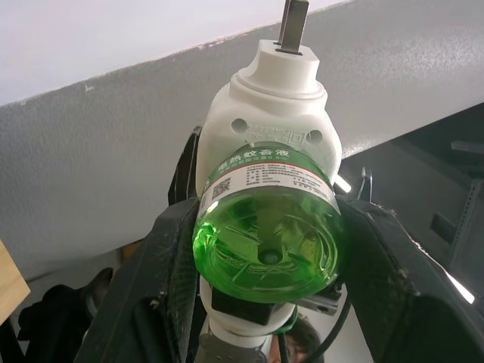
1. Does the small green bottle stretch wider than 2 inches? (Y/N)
N
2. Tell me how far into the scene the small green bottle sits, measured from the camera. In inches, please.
Roughly 3.1 inches
